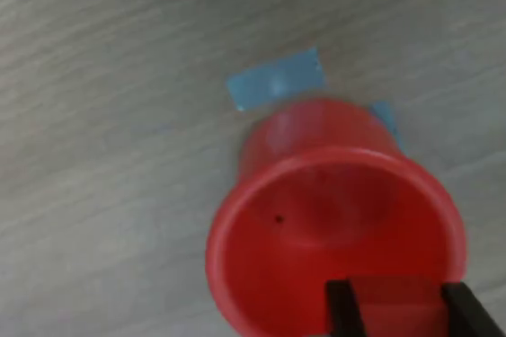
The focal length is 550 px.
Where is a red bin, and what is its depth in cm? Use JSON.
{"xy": [332, 221], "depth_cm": 27.4}
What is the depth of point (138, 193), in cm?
27.1
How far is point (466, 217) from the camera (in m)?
0.28
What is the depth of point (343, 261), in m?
0.27
